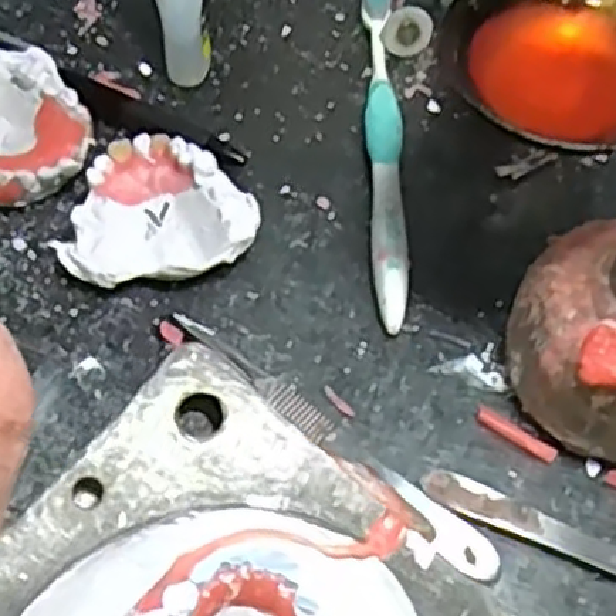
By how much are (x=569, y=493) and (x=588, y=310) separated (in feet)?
0.210

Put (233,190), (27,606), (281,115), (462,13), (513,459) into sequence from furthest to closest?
(281,115), (233,190), (513,459), (462,13), (27,606)

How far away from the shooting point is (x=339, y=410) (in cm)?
31.7

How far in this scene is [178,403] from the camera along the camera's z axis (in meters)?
0.216

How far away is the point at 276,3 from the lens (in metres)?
0.421

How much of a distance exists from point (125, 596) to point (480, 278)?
0.630 feet

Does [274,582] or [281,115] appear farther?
[281,115]

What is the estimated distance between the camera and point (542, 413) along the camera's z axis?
310 millimetres

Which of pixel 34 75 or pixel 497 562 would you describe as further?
pixel 34 75

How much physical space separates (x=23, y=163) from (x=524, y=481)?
21.1 centimetres

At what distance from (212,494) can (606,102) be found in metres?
0.157

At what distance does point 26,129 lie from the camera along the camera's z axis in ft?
1.207

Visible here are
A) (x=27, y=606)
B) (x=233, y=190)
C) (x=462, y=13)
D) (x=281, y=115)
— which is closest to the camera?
(x=27, y=606)

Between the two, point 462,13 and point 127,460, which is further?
point 462,13

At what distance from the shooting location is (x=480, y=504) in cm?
29.5

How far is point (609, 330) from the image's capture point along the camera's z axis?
0.271 m

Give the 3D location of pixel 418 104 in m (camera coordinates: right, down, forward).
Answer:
(0.046, -0.085, 0.393)

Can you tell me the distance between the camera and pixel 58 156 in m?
0.349

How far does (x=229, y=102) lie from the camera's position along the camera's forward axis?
0.390 metres

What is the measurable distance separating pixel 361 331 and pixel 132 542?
0.486ft

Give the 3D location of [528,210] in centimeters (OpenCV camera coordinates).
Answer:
(8.7, -3.8, 36.7)

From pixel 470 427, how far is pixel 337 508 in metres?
0.113

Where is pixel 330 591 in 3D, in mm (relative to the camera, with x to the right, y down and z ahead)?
(5, 63, 206)
